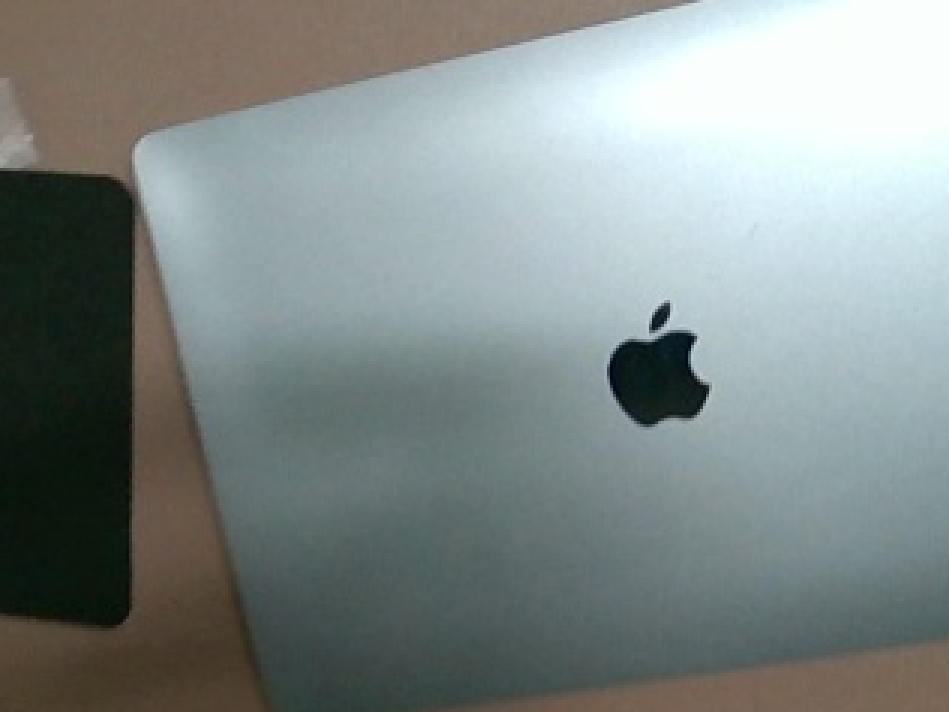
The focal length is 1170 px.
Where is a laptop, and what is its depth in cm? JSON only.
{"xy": [707, 334], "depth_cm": 36.5}
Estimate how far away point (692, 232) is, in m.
0.360
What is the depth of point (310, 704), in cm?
41.4
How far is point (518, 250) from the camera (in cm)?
36.9
